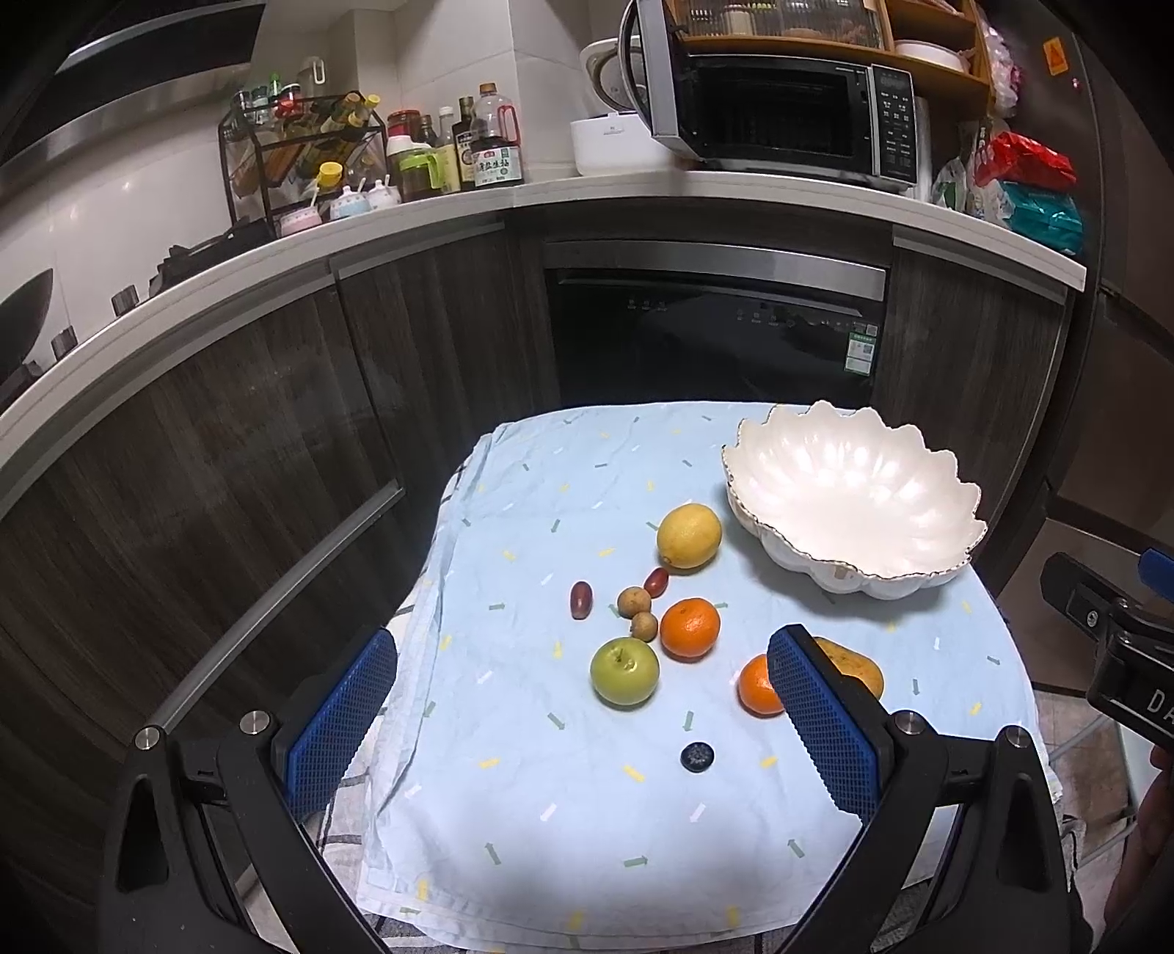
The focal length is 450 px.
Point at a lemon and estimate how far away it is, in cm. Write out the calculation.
Pixel: (690, 531)
Edges: (659, 551), (719, 521)
Size in pixels = √((719 − 659)² + (551 − 521)²) = 67 px
True size ≈ 5.9 cm
Distance from the camera = focal length × true size ÷ size in pixels = 450 × 5.9 ÷ 67 = 39.6 cm
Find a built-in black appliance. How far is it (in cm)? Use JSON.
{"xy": [646, 319], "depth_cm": 72.7}
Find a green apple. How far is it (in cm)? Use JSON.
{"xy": [625, 667], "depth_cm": 28.3}
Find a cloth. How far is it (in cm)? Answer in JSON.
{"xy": [536, 816], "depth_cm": 23.7}
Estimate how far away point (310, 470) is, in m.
0.51
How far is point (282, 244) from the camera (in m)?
0.36
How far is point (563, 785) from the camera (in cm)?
25.4
